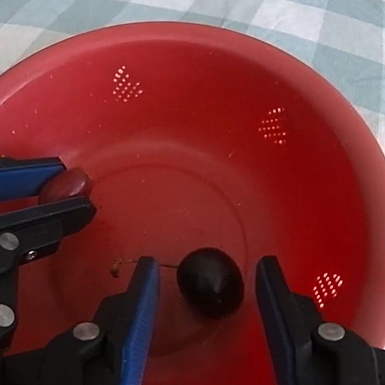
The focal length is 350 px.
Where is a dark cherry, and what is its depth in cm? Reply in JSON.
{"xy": [210, 282], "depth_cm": 11.9}
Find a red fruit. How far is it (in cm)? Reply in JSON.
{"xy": [69, 182], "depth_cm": 14.3}
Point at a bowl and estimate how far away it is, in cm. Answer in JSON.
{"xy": [205, 30], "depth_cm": 16.2}
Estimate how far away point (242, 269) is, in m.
0.157
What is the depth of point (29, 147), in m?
0.163
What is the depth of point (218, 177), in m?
0.180
